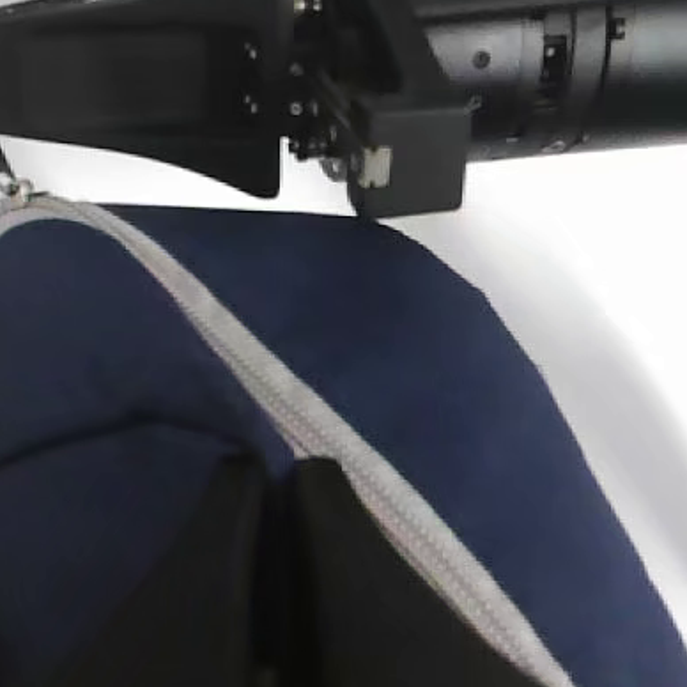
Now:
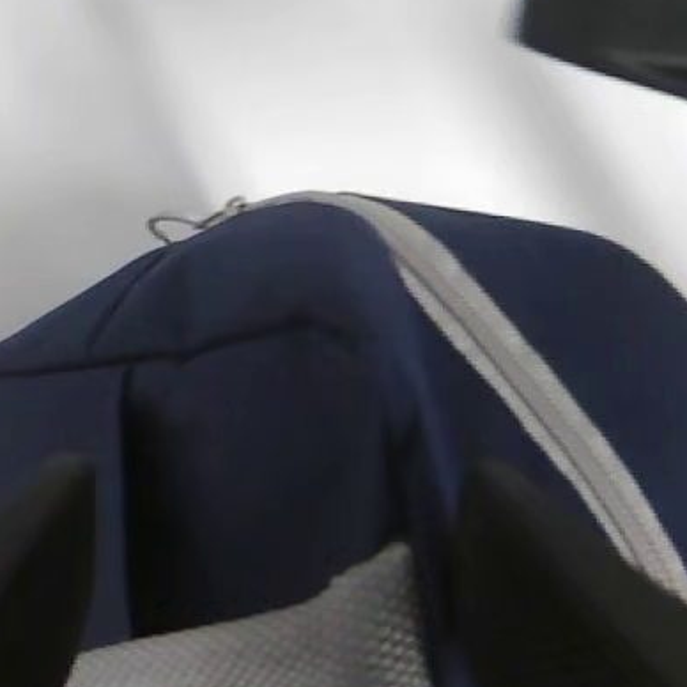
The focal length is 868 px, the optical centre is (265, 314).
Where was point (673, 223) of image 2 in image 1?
[503, 206]
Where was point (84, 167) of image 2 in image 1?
out of view
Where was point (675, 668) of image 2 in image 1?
on the gripper
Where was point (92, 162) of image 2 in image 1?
out of view
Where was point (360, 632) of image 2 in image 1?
out of view
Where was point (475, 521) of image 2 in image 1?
on the gripper
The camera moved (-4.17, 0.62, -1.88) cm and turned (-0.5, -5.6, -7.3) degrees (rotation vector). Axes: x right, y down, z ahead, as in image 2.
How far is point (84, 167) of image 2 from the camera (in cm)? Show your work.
In image 1: out of view, so can't triangulate
Depth: about 36.9 cm
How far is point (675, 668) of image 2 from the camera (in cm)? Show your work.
In image 1: it moves with the camera, so can't triangulate
Depth: about 7.1 cm
